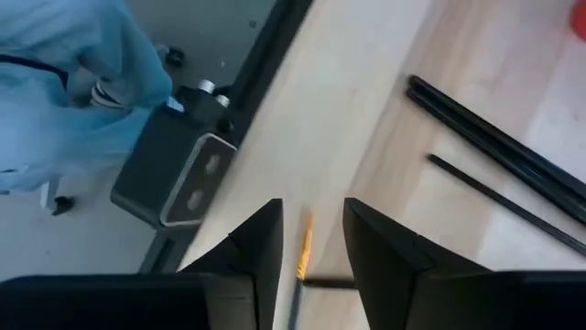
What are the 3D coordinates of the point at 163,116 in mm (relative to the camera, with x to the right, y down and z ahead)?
(-57, -21, 133)

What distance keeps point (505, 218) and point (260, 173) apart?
131 mm

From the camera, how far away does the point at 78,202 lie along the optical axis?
2.951 feet

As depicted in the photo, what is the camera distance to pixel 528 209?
0.502 ft

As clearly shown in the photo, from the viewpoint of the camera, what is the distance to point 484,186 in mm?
155

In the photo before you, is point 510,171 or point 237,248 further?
point 510,171

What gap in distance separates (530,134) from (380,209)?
8.9 cm

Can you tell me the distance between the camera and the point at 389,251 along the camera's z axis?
0.07 meters

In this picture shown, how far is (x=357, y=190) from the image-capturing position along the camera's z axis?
0.16 meters

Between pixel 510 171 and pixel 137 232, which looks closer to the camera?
pixel 510 171

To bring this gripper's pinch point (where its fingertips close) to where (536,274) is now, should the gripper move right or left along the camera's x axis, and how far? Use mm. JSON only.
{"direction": "right", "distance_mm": 19}

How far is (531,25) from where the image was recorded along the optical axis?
0.16 m

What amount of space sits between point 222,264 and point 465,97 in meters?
0.16

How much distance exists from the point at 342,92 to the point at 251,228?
0.11 meters

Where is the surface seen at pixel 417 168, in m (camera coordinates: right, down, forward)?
(0.068, 0.002, 0.159)

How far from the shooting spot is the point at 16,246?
2.951ft

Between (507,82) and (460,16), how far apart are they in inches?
1.76

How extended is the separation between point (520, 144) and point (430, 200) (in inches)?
2.15

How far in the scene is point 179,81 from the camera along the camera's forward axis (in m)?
0.91

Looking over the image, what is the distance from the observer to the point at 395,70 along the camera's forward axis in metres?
0.17

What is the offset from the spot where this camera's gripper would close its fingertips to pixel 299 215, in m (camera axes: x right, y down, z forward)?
(-0.006, 0.009, 0.052)

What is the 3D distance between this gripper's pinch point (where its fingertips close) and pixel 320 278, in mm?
64

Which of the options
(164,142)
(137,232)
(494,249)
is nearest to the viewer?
(164,142)

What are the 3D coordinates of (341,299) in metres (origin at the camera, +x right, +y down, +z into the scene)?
(0.026, 0.071, 0.155)

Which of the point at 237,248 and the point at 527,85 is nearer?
the point at 237,248

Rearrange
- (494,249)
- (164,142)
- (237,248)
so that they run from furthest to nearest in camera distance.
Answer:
(494,249) > (164,142) > (237,248)

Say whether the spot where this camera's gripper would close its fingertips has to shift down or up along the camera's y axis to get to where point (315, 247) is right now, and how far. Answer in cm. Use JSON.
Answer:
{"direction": "down", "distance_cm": 2.6}
